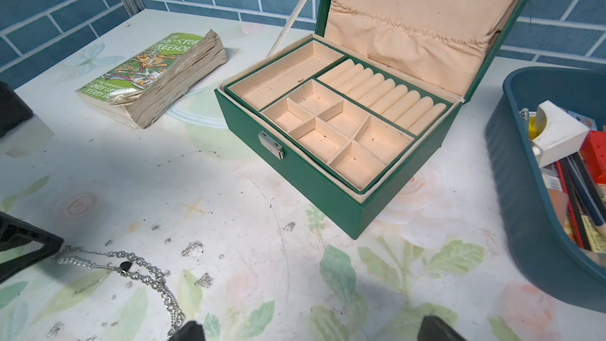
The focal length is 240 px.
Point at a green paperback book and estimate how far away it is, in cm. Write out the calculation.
Pixel: (137, 89)
Edge pixels: (104, 112), (220, 42)
Size in pixels = √((220 - 104)² + (112 - 42)²) = 135 px
Real size ≈ 21.3 cm
Distance = focal length · real size / size in pixels = 240 · 21.3 / 135 = 37.9 cm
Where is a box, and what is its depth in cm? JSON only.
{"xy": [343, 110], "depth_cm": 28.1}
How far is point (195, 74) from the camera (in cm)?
39.8
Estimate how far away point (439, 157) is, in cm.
29.9
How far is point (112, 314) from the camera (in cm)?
21.7
